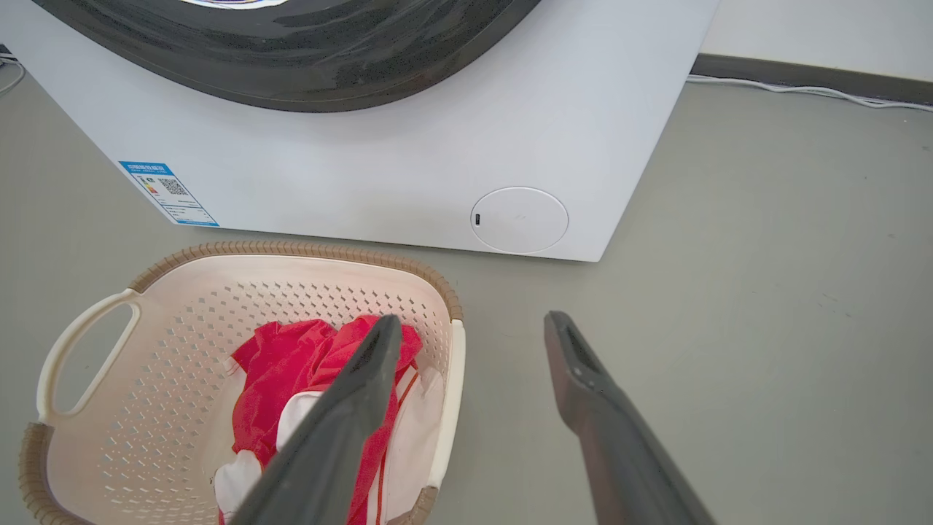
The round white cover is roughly 11 cm across.
